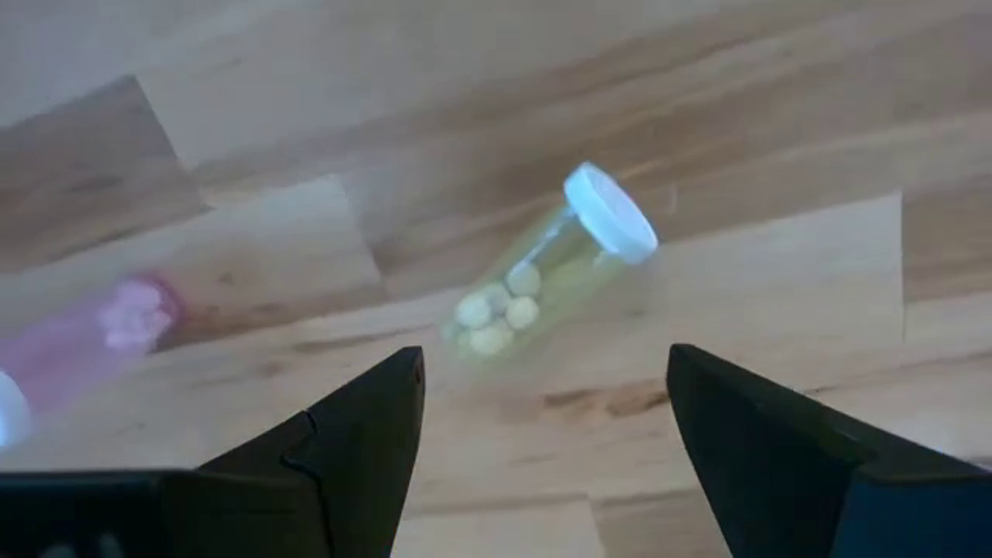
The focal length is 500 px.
In a horizontally flipped copy of this photo, is the white round cap at pixel <611, 216> to the left or right of the pink bottle at pixel <78, 349>? Return JSON.
=> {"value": "left"}
With x set to the white round cap at pixel <611, 216>'s center column, would img[:, x:] contain the pink bottle at pixel <78, 349>'s center? Return JSON.
=> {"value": "no"}
